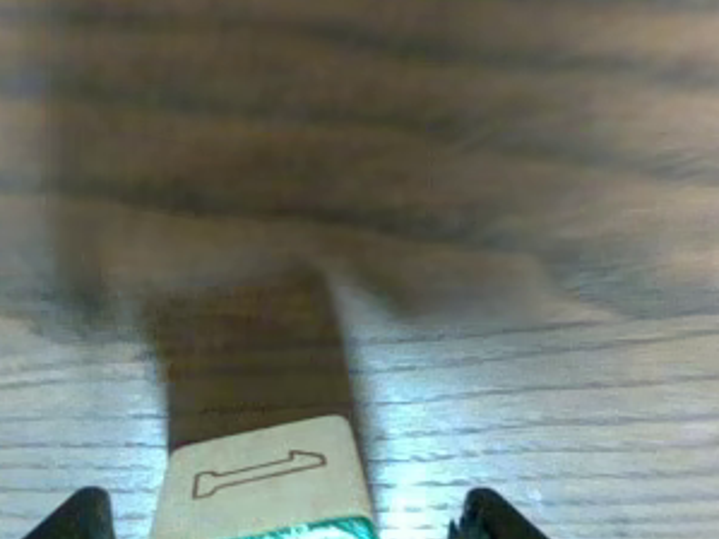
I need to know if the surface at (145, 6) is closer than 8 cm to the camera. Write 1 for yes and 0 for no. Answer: 0
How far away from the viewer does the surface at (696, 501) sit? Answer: 13.7 cm
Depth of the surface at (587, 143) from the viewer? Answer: 12.1 cm
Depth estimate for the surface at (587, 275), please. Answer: 12.6 cm
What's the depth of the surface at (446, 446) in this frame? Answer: 12.9 cm
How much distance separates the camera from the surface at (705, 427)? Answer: 13.4 cm
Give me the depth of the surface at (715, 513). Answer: 13.8 cm
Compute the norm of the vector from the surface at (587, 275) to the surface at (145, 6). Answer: 7.8 cm
